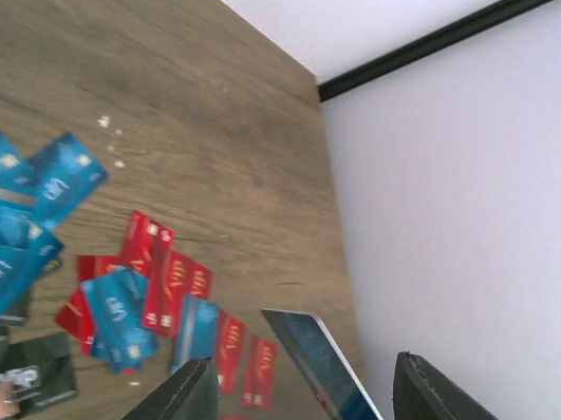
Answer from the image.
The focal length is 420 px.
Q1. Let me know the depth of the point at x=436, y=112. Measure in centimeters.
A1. Depth: 79.8 cm.

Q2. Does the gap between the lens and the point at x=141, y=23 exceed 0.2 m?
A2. yep

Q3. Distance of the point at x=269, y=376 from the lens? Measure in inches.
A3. Approximately 20.8 in.

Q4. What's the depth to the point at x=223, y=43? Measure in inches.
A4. 25.4 in from the camera.

